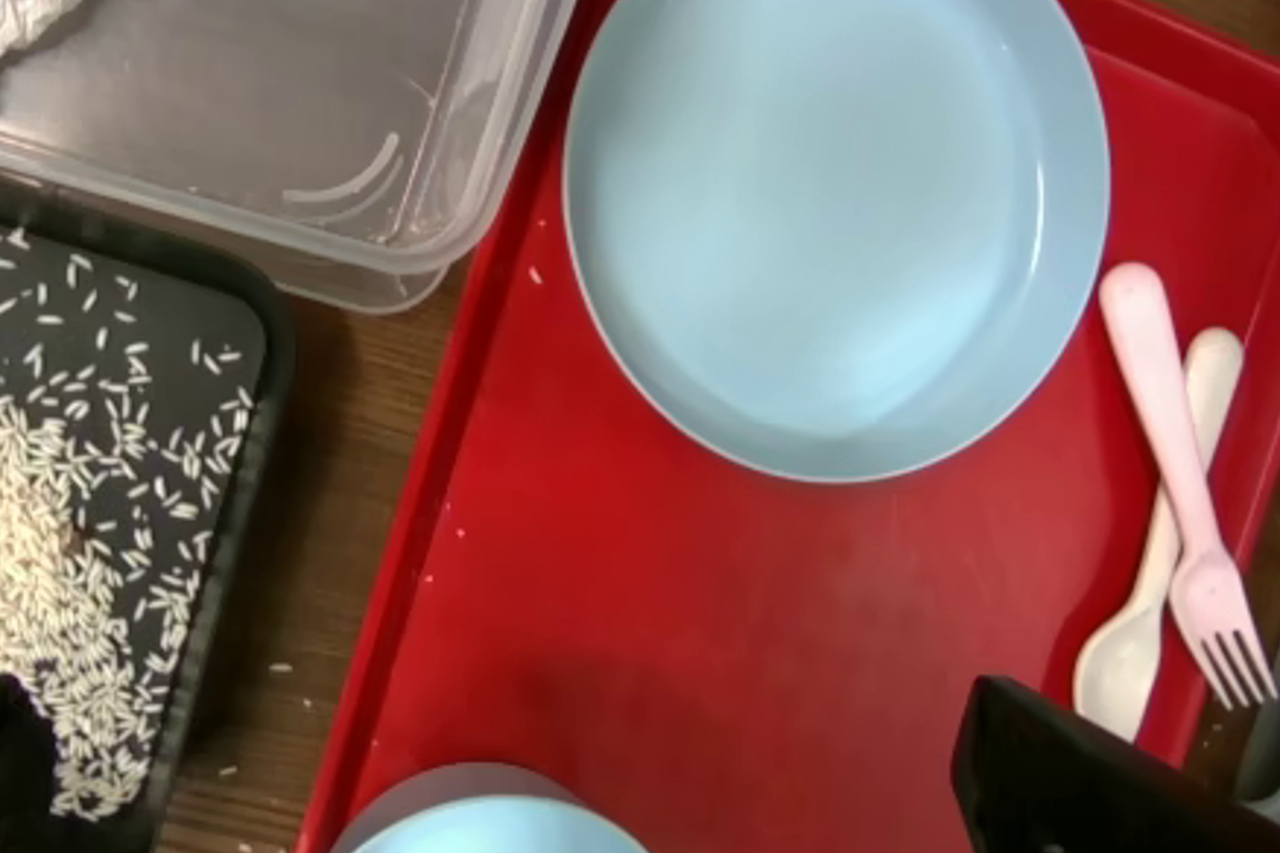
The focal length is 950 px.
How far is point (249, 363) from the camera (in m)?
0.284
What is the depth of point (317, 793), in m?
0.283
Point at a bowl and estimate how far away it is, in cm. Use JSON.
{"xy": [837, 170], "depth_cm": 31.2}
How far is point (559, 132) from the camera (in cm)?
29.5
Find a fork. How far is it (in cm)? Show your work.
Pixel: (1214, 620)
Opposite edges: (1116, 267), (1239, 705)
Size in pixels = sqrt((1239 - 1116)^2 + (705 - 267)^2) = 455 px
Physical size: about 16.2 cm
Distance from the camera = focal length * physical size / size in pixels = 950 * 16.2 / 455 = 33.8 cm
